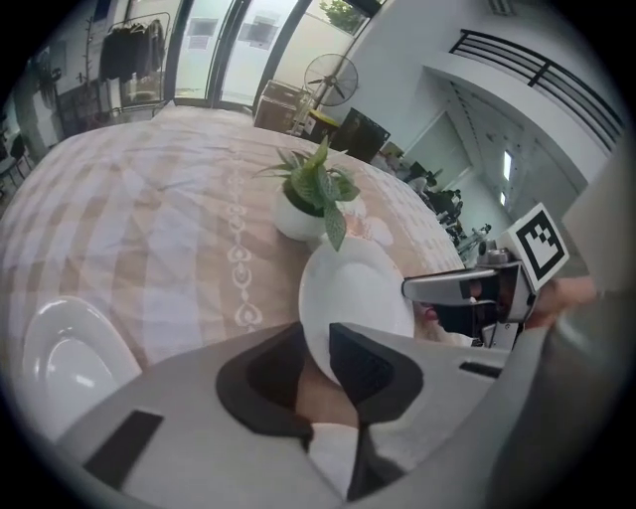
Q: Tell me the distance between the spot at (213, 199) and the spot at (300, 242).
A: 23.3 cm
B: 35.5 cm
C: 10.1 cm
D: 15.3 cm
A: C
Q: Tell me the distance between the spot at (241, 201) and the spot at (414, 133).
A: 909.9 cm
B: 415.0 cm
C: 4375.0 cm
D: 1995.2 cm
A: B
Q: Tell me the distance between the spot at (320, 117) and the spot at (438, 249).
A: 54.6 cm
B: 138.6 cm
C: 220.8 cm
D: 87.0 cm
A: C
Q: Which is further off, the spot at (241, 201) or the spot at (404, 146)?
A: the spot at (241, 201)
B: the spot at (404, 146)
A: B
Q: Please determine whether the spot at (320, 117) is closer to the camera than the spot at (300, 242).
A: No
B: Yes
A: A
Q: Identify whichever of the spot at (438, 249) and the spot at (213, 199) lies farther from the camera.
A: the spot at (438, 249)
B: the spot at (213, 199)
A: A
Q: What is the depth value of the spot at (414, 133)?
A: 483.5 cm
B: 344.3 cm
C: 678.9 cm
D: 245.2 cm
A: D
